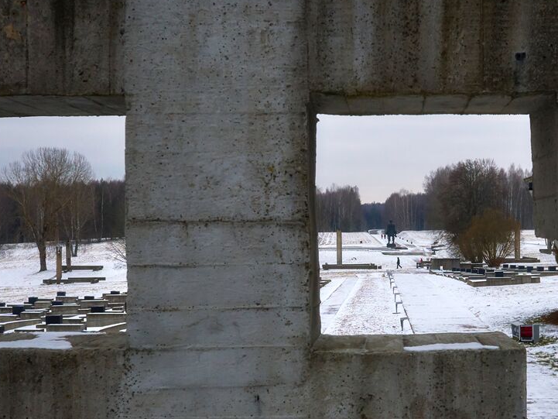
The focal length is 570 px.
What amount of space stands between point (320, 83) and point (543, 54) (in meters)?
1.38

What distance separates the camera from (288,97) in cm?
350

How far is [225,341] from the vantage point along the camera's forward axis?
3.44 metres

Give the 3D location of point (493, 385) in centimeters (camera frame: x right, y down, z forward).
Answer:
(127, 104, 319)

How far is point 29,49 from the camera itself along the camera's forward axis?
12.6 ft

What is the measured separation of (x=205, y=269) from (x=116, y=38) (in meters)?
1.50

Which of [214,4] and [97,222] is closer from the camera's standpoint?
[214,4]

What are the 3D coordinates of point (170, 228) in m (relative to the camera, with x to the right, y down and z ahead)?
(-0.63, 0.12, 3.56)

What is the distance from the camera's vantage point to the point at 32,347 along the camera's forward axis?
3786 millimetres

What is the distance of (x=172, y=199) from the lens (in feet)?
11.7

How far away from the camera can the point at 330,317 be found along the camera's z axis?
68.1 ft

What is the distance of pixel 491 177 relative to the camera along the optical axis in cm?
5895

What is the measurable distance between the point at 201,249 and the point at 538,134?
244 cm

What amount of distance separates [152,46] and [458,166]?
58.9 m

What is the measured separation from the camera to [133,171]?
3608 mm

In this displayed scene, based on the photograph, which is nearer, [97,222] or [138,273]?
[138,273]

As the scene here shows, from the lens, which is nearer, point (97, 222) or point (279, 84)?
point (279, 84)

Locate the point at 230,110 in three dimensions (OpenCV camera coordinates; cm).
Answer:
(-27, -59, 355)

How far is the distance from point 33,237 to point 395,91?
5836cm

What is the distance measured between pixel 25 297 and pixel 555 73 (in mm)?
37033

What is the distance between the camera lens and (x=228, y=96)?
356 cm
